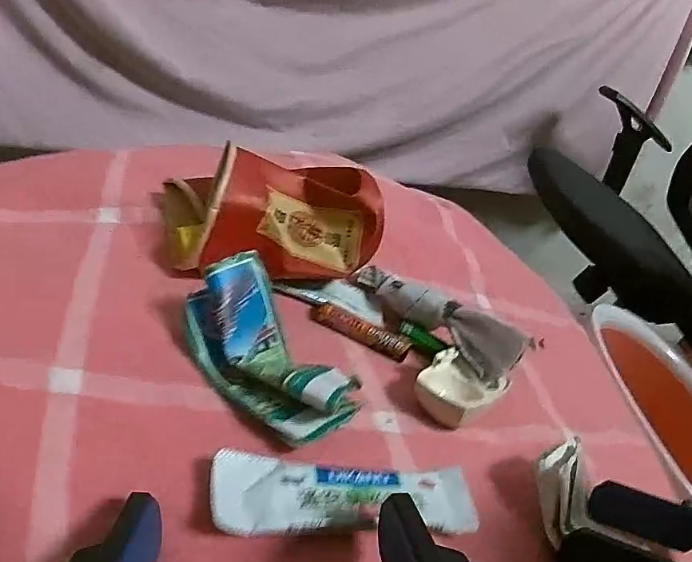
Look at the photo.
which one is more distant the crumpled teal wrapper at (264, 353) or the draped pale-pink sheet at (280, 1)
the draped pale-pink sheet
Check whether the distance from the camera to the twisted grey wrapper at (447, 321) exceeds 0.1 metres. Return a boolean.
true
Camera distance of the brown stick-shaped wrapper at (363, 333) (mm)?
roughly 204 millimetres
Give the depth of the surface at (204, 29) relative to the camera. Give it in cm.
roughly 79.1 centimetres
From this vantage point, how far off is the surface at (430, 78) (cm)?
roughly 97.6 centimetres
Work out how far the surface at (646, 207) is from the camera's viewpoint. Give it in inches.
roughly 54.3 inches
